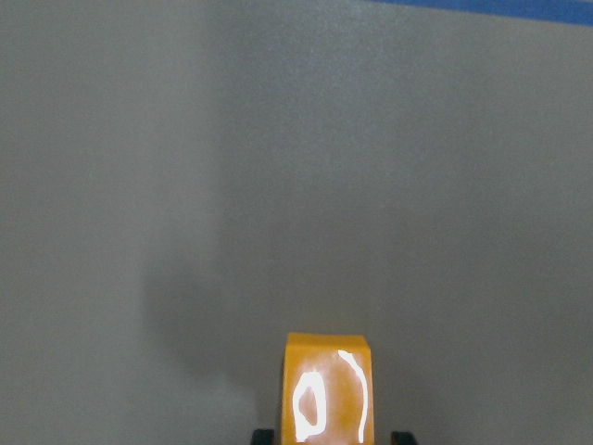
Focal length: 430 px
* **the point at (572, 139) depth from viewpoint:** 17.2 cm
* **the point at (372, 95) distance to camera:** 17.3 cm
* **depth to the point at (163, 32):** 17.5 cm
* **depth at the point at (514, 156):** 17.2 cm
